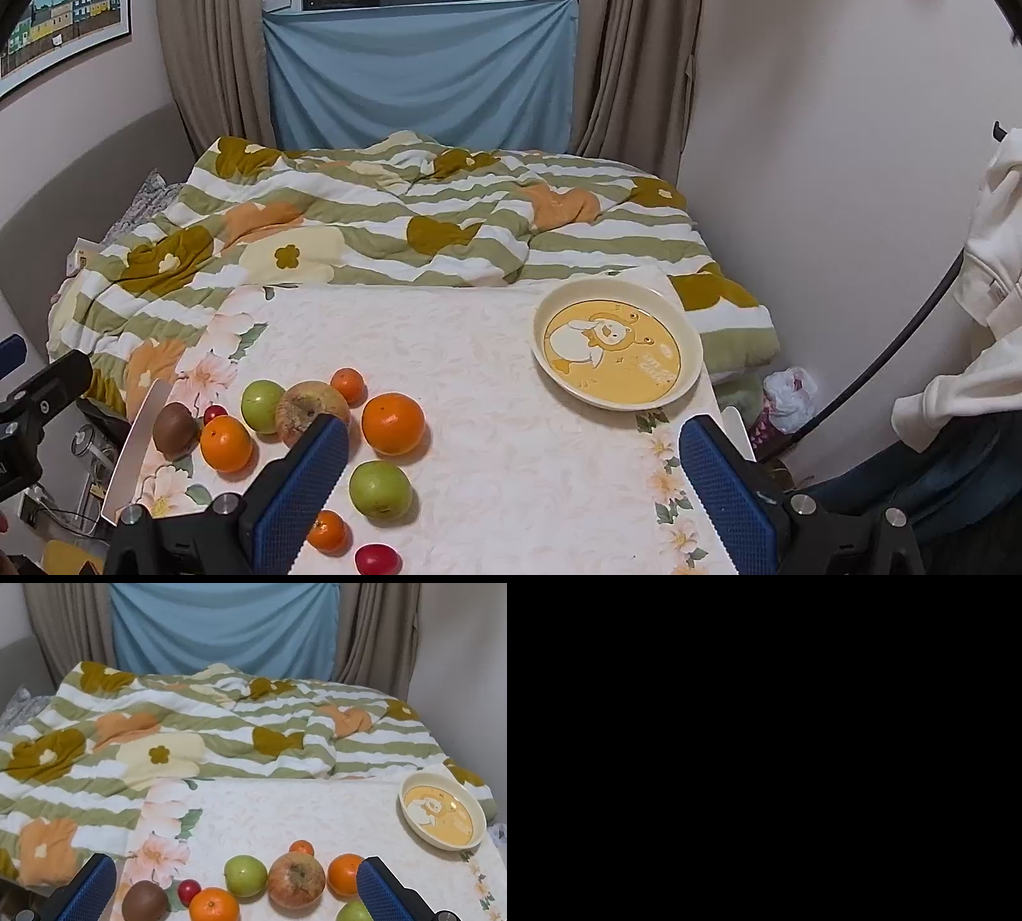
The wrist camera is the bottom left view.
Question: From the camera, how far is the brownish-red apple @ (x=296, y=880) in mm?
Answer: 305 millimetres

Question: What distance separates the green apple @ (x=245, y=875) from the camera in mm?
Answer: 327 millimetres

Question: Work out how far the kiwi @ (x=144, y=905) is from the green apple @ (x=245, y=875). Use mm.
Answer: 128 millimetres

Question: What's the straight distance from the small red fruit @ (x=189, y=891) over to the brownish-red apple @ (x=296, y=880) in mm?
Answer: 132 millimetres

Question: Looking at the picture, what's the actual width of the green apple @ (x=245, y=875) in mm?
Answer: 53 millimetres

